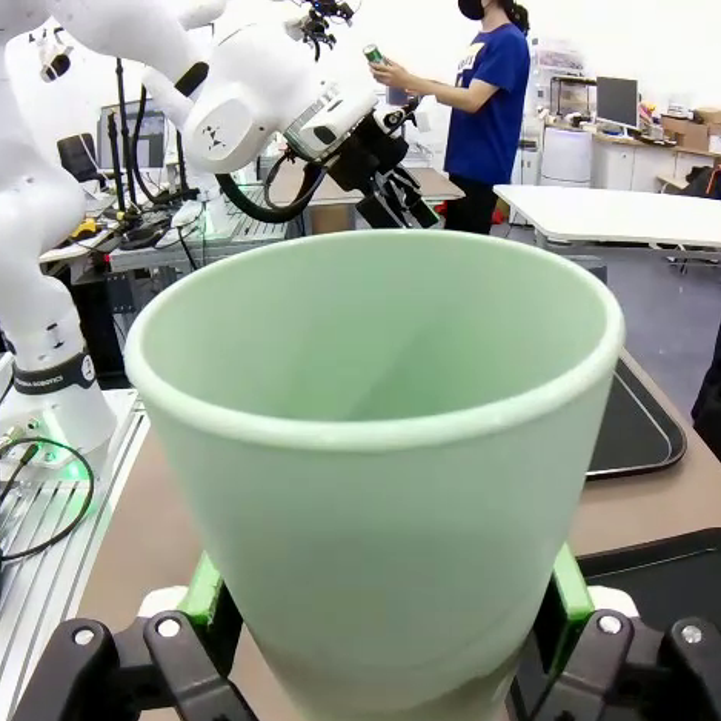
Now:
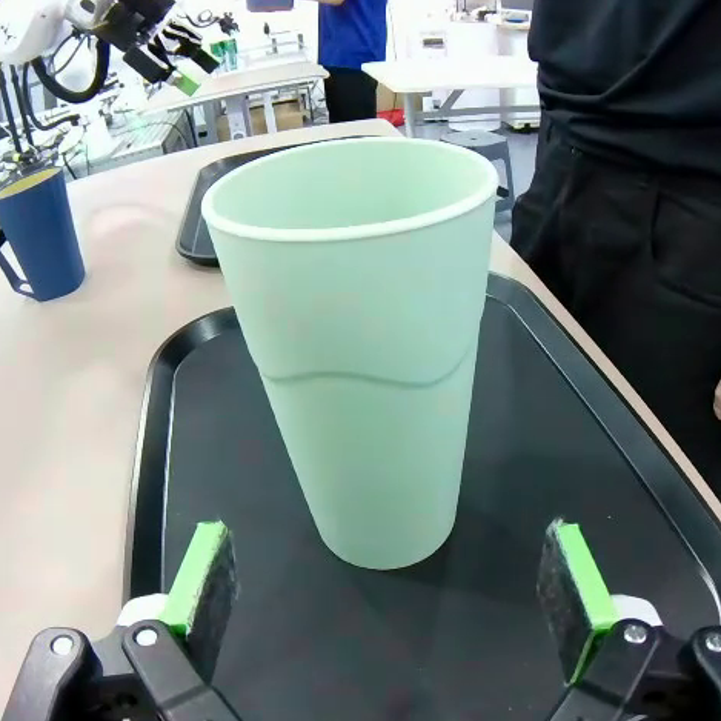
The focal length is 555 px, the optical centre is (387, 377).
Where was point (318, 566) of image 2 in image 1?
out of view
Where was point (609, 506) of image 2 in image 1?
out of view
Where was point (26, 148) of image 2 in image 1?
[129, 206]
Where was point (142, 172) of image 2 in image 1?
hidden
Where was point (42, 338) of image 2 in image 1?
hidden
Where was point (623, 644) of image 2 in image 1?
on the gripper
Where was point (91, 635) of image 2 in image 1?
out of view
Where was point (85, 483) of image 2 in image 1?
out of view
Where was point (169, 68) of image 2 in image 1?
[404, 226]
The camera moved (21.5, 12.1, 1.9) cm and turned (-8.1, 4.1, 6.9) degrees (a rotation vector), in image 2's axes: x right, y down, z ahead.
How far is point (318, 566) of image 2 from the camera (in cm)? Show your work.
Match in image 1: out of view, so can't triangulate
Depth by eye ~ 23.9 cm
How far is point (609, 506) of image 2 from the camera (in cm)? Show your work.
Match in image 1: out of view, so can't triangulate
Depth by eye ~ 24.9 cm
